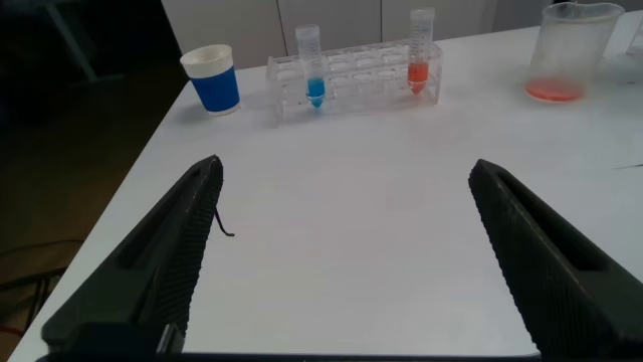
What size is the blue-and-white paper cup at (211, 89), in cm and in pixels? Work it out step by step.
True span: about 10.7 cm
Endpoints: (204, 46), (215, 114)
Span in the image = sqrt((215 - 204)^2 + (114 - 46)^2) = 69 px
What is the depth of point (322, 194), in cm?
35.6
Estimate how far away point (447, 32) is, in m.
1.134
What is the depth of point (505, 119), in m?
0.414
